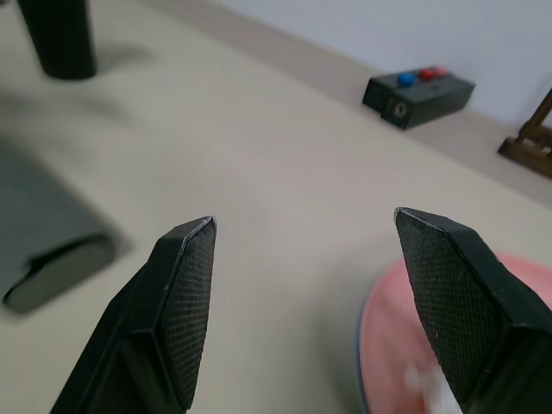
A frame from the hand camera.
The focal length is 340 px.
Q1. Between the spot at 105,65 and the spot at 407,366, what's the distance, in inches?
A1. 19.2

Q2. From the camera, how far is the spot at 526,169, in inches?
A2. 16.1

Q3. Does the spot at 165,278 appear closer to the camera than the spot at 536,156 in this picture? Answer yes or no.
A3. yes

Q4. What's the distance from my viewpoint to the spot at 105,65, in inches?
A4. 17.8

